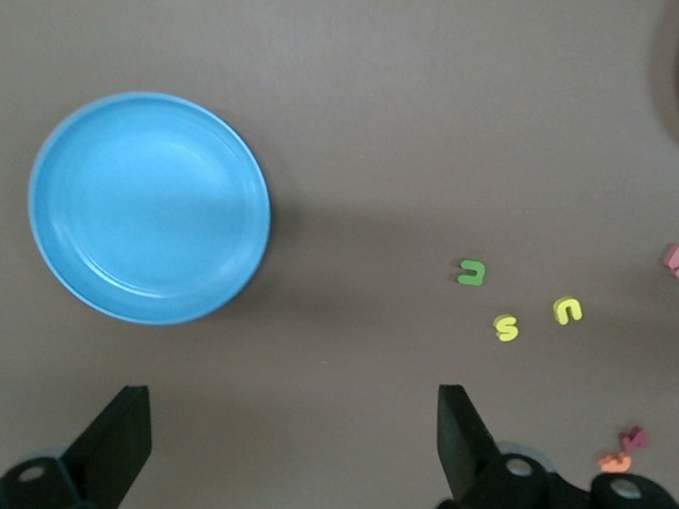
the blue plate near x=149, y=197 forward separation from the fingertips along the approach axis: 0.27 m
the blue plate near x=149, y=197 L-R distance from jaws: 0.15 m left
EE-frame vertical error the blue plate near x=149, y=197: 0.05 m up
